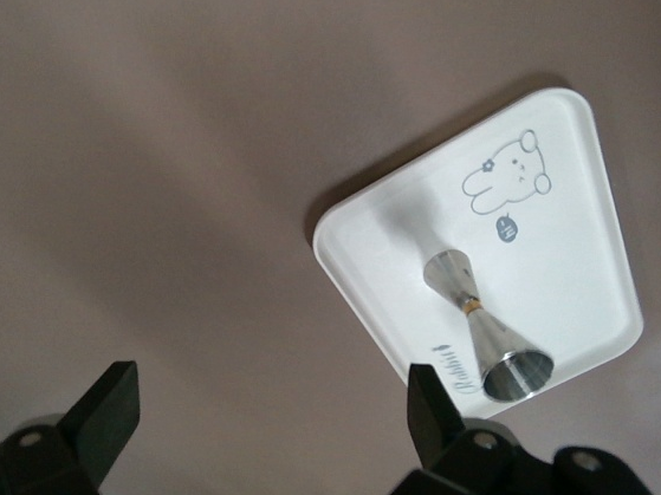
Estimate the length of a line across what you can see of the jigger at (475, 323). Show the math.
Real span ~ 12.4 cm
Endpoints: (427, 265), (532, 392)
Apparent span = sqrt((532 - 427)**2 + (392 - 265)**2) = 165 px
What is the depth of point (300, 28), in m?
0.281
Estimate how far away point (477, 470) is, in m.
0.094
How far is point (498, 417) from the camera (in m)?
0.498
